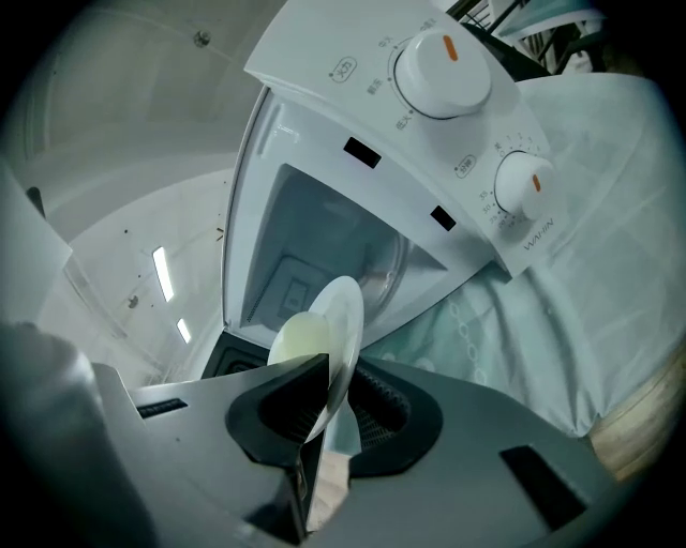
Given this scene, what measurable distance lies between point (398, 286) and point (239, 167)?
0.208 meters

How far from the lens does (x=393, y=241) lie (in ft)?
0.860

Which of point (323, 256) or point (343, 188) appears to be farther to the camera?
point (323, 256)

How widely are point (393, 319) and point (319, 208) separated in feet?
0.976

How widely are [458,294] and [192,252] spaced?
4.311m

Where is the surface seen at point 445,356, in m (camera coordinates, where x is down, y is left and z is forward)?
(0.091, -0.114, 0.149)

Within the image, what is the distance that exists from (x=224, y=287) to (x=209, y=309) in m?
5.102

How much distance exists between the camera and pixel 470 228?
11.4 centimetres

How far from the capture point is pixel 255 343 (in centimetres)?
26.7

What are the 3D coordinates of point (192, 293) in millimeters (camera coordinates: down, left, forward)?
(461, 3539, 3052)

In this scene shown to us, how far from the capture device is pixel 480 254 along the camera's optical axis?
0.128 meters

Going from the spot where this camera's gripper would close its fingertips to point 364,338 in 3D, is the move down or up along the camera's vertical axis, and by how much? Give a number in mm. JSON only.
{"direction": "down", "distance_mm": 48}

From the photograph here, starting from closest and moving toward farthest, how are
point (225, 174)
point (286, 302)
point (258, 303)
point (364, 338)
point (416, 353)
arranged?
point (416, 353) < point (364, 338) < point (258, 303) < point (286, 302) < point (225, 174)

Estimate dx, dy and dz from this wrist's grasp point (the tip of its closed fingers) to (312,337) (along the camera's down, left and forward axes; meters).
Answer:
(-0.002, 0.016, 0.018)

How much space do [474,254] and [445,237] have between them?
0.133ft

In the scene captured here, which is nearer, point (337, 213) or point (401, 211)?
point (401, 211)

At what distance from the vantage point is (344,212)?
1.230 feet

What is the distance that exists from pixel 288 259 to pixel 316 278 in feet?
0.315

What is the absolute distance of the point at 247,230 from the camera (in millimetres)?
131

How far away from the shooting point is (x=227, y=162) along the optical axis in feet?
4.635

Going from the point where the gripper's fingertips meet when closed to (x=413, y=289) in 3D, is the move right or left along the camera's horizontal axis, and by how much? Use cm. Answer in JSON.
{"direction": "right", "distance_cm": 9.1}

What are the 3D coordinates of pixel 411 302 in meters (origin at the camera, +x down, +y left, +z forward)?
(0.033, -0.083, 0.182)

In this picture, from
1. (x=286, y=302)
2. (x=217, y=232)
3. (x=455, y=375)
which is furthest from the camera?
(x=217, y=232)

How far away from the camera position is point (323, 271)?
476 millimetres

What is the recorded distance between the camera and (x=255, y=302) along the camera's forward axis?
0.303 metres

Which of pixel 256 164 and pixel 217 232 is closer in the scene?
pixel 256 164

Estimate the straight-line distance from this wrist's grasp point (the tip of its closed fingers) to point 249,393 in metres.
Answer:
0.062
